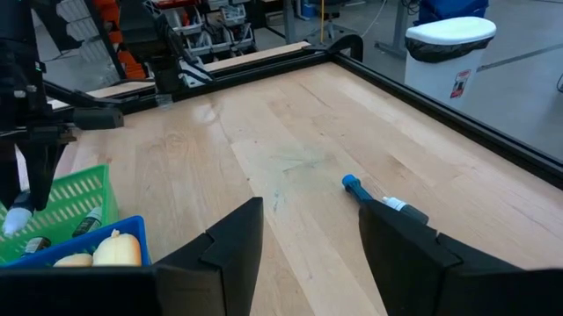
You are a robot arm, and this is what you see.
Splitting the photo down the middle, which half would be safe to throw away if the white cap near (18, 215) is needed, right or left?
Answer: right
Suppose the image were accidentally flipped top-to-bottom. On which side of centre would the white cap near (18, 215) then be, right or left?
Answer: left
